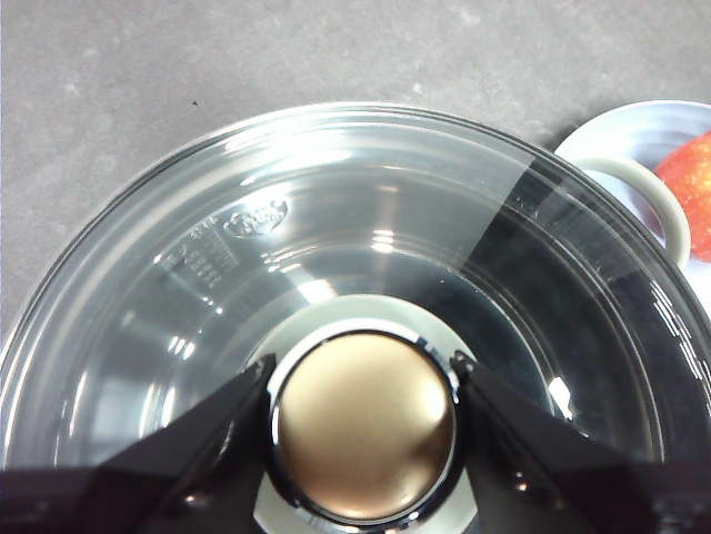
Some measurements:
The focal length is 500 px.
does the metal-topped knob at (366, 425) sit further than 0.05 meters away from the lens Yes.
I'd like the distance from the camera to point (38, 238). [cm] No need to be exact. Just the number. 34
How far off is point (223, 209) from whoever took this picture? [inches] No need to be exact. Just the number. 7
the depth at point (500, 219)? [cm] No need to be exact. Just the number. 18
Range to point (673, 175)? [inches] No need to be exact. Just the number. 12
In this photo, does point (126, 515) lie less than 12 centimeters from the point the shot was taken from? Yes.
